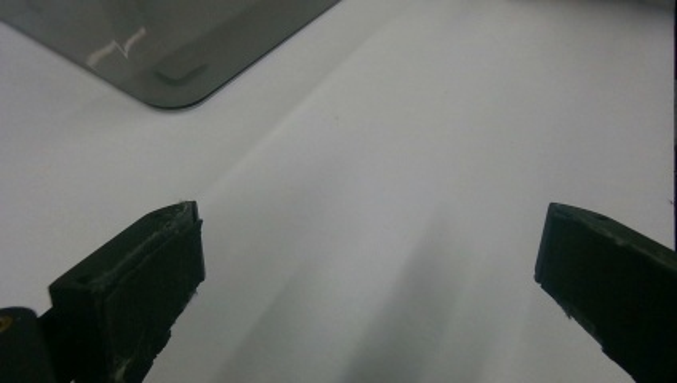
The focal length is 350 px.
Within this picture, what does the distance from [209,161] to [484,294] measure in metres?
0.137

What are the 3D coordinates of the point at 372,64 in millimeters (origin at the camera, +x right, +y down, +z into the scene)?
(22, -81, 221)

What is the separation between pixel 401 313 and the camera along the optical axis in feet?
0.448

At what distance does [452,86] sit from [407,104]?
37 mm

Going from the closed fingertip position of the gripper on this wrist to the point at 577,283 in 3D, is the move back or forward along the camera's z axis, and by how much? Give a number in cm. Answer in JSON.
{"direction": "back", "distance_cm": 3.9}

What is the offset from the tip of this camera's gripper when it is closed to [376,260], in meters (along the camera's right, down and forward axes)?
(0.006, 0.022, 0.034)

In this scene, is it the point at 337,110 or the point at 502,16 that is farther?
the point at 502,16

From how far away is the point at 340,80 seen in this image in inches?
8.23

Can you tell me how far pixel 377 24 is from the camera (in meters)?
0.248

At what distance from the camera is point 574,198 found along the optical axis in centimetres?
17.9

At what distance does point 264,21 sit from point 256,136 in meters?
0.101

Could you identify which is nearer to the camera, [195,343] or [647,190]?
[195,343]

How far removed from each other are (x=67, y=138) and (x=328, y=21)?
0.173m

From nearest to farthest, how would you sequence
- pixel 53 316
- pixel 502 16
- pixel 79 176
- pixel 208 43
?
pixel 53 316, pixel 79 176, pixel 208 43, pixel 502 16

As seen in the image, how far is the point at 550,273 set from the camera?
0.269 feet

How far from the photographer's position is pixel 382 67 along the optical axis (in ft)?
0.725

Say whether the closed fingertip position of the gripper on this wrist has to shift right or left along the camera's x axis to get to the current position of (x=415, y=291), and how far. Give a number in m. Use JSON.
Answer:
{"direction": "right", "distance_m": 0.022}

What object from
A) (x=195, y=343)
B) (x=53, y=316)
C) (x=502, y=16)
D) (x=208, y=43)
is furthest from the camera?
(x=502, y=16)

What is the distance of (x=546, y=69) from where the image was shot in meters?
0.240

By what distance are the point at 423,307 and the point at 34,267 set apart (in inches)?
5.94

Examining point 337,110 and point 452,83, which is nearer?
point 337,110

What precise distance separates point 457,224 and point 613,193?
9.5 cm

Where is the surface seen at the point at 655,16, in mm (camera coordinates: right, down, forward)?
(275, -152, 300)

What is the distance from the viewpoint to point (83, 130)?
167 millimetres

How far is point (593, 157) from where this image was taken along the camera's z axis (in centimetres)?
19.7

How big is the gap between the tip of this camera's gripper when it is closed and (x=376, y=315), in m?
0.047

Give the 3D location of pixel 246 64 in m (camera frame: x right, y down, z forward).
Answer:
(-0.054, -0.075, 0.204)
